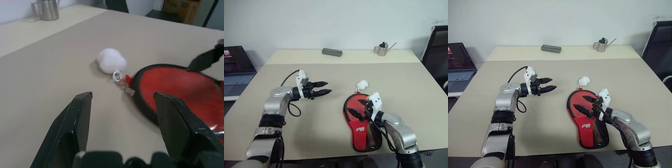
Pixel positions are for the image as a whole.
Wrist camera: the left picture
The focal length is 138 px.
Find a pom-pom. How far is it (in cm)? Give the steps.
Pixel: (111, 60)
Edges: (101, 50), (117, 70)
Size in the image = √((117 - 101)² + (70 - 50)²) = 26 px
True size ≈ 5.4 cm
Depth = focal length · true size / size in the image = 138 · 5.4 / 26 = 28.7 cm
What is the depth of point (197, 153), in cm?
6.2
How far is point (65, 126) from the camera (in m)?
0.063
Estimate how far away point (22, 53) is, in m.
0.333
